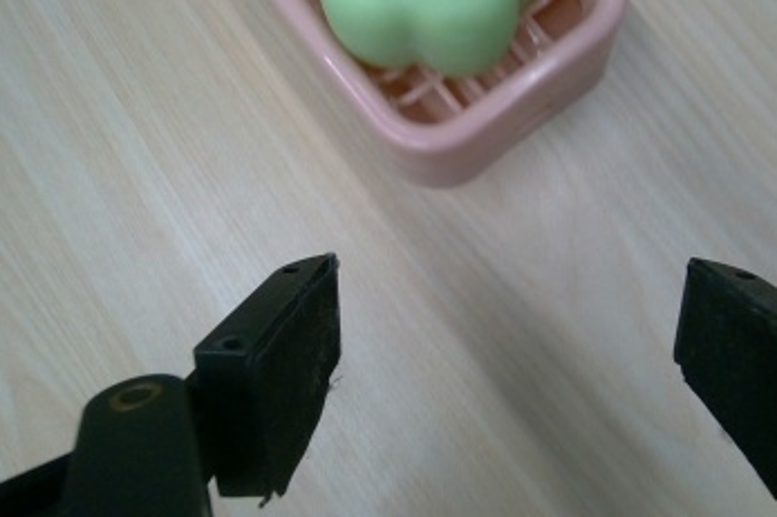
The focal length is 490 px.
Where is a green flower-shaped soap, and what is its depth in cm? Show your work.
Location: (440, 23)
Edges: (332, 27), (513, 27)
Size in pixels = 513 - 332 = 181 px
True size ≈ 4.7 cm
Distance from the camera = focal length × true size / size in pixels = 490 × 4.7 / 181 = 12.7 cm
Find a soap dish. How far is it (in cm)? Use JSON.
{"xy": [448, 121], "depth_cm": 13.2}
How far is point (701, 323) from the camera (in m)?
0.087
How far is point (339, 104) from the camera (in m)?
0.168
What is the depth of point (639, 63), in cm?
16.4
